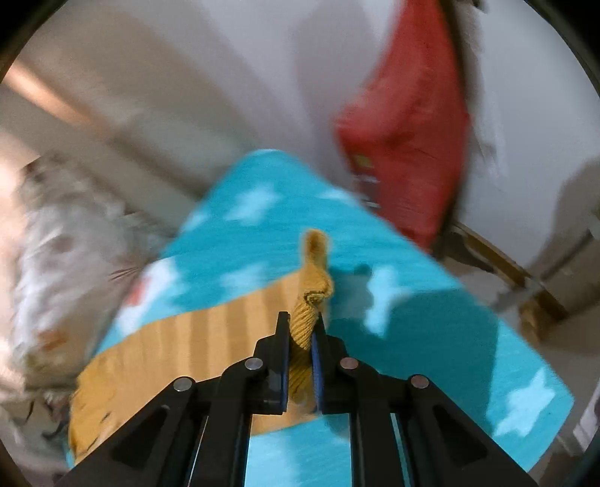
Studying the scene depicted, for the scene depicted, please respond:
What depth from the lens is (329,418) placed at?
0.432 ft

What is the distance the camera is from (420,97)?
0.679 ft

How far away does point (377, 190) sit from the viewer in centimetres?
35.0

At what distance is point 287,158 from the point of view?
263mm

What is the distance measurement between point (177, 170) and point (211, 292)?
0.163 m

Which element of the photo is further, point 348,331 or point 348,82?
point 348,82

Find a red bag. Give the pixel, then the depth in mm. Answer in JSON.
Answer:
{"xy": [409, 124], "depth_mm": 239}

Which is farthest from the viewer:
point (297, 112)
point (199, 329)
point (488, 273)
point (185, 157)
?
point (488, 273)

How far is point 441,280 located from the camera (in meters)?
0.147

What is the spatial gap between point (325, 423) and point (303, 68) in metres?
0.484

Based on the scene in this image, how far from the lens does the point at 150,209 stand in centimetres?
25.1

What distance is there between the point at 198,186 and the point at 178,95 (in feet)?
0.426

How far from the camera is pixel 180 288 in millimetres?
236

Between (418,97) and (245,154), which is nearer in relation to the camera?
(418,97)

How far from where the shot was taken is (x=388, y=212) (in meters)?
0.378

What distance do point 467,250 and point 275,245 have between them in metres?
0.770

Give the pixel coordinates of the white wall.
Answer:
(206, 75)

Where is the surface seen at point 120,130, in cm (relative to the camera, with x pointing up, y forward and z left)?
(13.7, 16.6, 19.0)

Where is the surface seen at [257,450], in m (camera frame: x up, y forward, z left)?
(-0.156, 0.134, 0.031)
